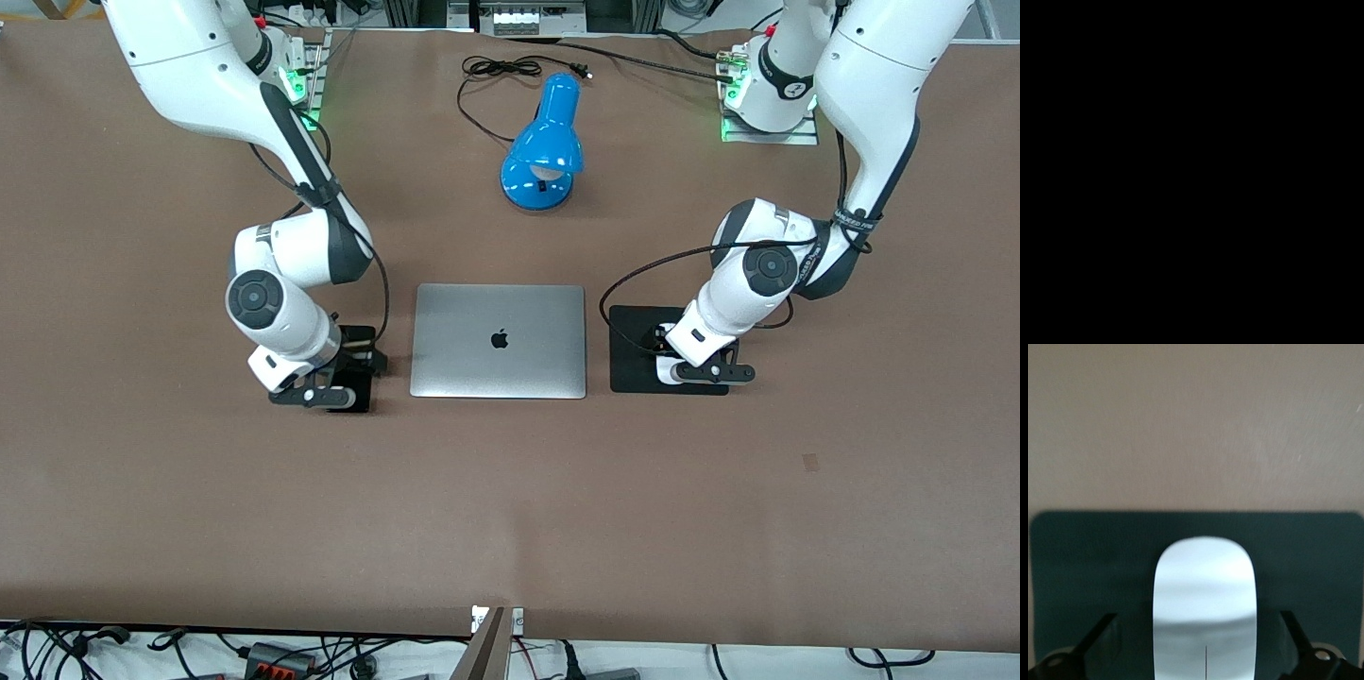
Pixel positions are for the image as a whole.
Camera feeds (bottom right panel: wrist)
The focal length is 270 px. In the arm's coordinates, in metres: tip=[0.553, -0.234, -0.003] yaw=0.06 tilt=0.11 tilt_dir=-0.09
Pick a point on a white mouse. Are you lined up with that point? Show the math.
White mouse: pixel (1205, 603)
Going straight down, the gripper lands at: (1200, 617)
Gap right in the picture ~ 0.003 m
Gap up in the picture ~ 0.010 m
Picture right, in the arm's axes = (cos(yaw), sin(yaw)) = (cos(0.06), sin(0.06)) = (0.998, 0.060)
Picture up, in the arm's axes = (-sin(yaw), cos(yaw)) = (-0.060, 0.998)
Move = gap right * picture right + gap up * picture up = 0.003 * (0.998, 0.060) + 0.010 * (-0.060, 0.998) = (0.002, 0.010) m
Goal = tip + move = (0.553, -0.234) + (0.002, 0.010) = (0.555, -0.224) m
Distance to move = sqrt(0.002**2 + 0.010**2) = 0.010 m
Lined up (within 0.02 m)? 0.010 < 0.02, so yes
